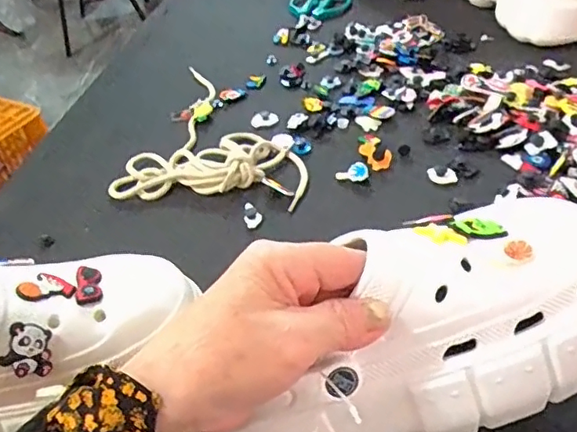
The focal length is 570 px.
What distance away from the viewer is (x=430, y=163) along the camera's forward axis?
21.66 inches

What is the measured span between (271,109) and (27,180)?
10.85 inches

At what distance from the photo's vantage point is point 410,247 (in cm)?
27.7

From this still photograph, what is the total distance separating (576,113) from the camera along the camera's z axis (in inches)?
22.39

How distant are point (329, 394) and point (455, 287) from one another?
3.08 inches

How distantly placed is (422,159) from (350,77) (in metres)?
0.17

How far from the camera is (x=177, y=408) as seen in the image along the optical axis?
0.735 ft

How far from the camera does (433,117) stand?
1.980ft

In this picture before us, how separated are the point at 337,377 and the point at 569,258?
0.13 metres

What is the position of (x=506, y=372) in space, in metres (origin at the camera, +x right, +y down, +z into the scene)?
(0.105, 0.076, 0.282)

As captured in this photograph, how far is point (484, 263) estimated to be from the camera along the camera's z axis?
0.921 ft

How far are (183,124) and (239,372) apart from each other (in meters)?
0.45

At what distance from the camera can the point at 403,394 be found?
283mm

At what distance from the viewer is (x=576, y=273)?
0.28m

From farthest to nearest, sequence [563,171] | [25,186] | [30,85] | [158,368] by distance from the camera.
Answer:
[30,85] > [25,186] > [563,171] > [158,368]

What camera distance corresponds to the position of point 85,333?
324mm

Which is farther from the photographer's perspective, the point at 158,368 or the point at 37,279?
the point at 37,279

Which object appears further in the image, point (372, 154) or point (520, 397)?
point (372, 154)

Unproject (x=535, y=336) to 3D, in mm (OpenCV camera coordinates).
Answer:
(119, 58, 282)

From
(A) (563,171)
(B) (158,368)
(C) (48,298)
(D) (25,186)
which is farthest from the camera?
(D) (25,186)

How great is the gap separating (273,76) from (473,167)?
28.1cm

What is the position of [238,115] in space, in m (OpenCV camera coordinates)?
(-0.057, -0.115, 0.652)
